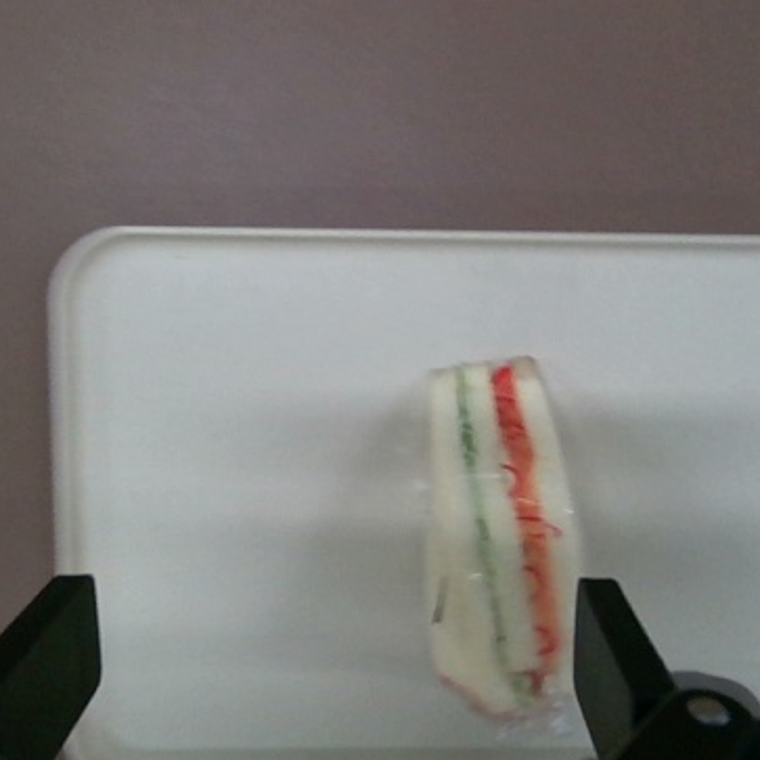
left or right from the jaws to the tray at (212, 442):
Left
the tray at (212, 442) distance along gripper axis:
20.5cm
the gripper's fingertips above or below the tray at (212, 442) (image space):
Below
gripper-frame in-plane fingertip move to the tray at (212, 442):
7.4cm left / 3.4cm down
